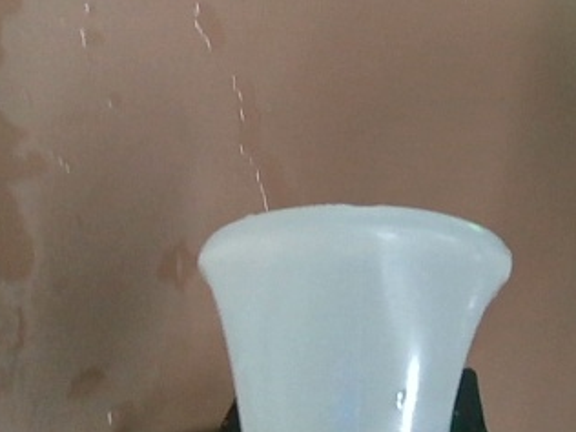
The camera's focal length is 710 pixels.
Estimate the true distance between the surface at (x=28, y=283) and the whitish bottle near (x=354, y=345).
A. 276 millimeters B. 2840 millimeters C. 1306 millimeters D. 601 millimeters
A.
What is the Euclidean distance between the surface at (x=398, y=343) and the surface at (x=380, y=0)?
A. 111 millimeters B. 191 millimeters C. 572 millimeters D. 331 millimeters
D.
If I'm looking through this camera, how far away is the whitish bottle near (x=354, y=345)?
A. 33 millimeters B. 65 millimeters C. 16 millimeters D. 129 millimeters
D.
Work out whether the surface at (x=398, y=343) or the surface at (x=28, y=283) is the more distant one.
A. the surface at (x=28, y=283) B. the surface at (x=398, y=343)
A.
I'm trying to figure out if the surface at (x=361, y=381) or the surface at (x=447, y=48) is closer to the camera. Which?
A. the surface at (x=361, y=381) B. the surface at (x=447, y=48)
A.
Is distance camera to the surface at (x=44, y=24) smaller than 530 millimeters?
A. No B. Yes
B.
